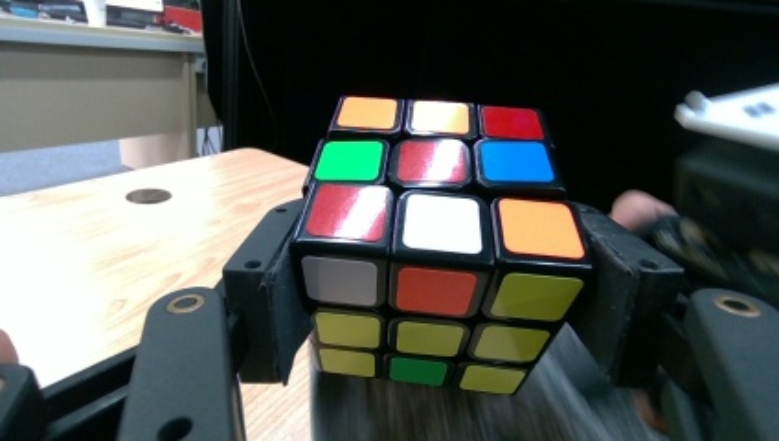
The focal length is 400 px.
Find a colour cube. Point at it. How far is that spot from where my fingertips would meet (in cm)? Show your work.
Where the fingertips would meet: pixel (425, 243), depth ≈ 11.2 cm
Colour cube: pixel (440, 252), depth ≈ 7.9 cm
Forward = object depth - fingertip depth = 7.9 - 11.2 = -3.3 cm
Right of the fingertips ≈ 0.0 cm
Down from the fingertips ≈ 0.0 cm
Straight-line distance = sqrt(forward^2 + right^2 + down^2) = sqrt((-3.3)^2 + 0.0^2 + 0.0^2) = 3.3 cm
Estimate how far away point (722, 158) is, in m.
0.143
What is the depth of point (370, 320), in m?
0.096
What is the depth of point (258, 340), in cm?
7.7
